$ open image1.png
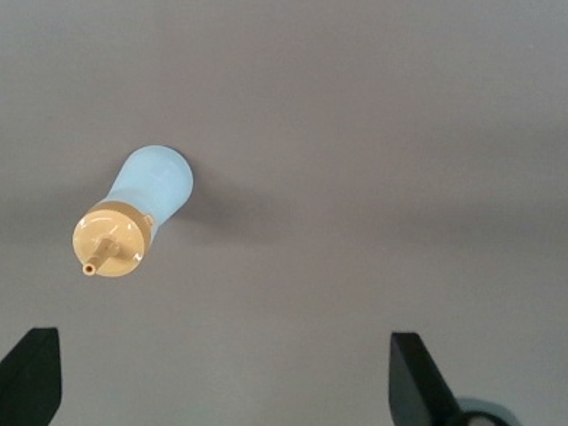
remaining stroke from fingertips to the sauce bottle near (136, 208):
25.1 centimeters
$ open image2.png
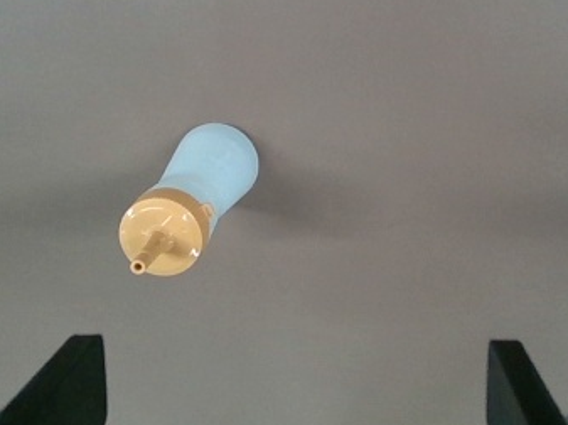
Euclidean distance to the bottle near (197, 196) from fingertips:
27.1 centimeters
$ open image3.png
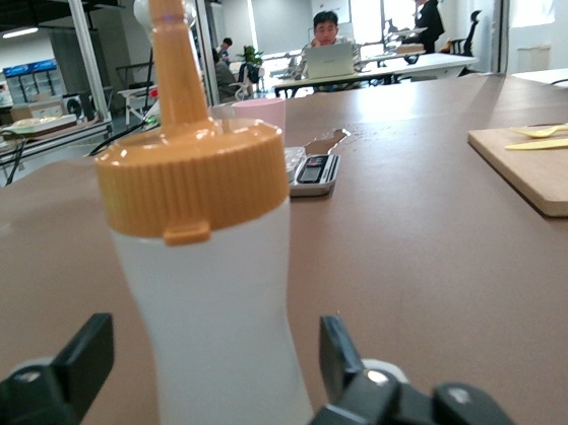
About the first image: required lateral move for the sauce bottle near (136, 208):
Left
